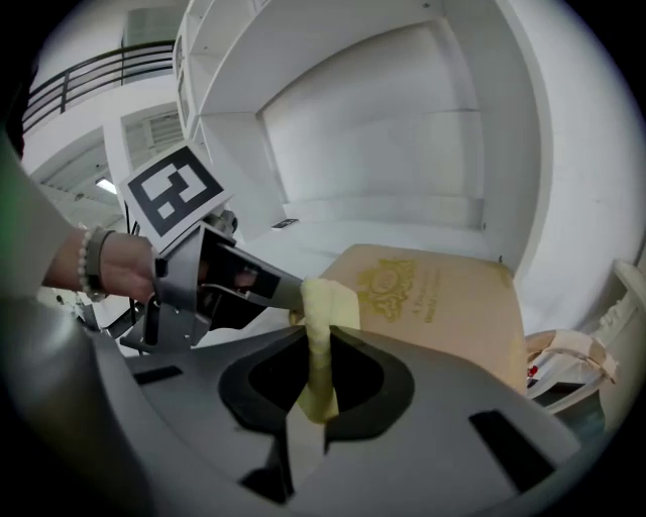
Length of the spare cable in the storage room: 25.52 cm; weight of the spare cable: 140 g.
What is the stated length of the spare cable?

25.52 cm

How far is it from the point at pixel (445, 299) over to the cloth at pixel (321, 343)? Tell me briefly.

Close to 12.0 centimeters.

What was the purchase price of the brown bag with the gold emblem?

The photo does not show what the bag cost, so I cannot tell.

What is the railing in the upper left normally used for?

Preventing people from falling

Depth to the point at pixel (445, 299), please. Tell me briefly.

Somewhere near 11.7 centimeters.

Please determine how far apart pixel (372, 328) and pixel (378, 139) are. Tell me briefly.

43.0 centimeters or so.

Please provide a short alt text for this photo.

A wide-angle gripper view shows a pale yellow item held in front of a brown bag and white shelving, with a person's hand on another device.

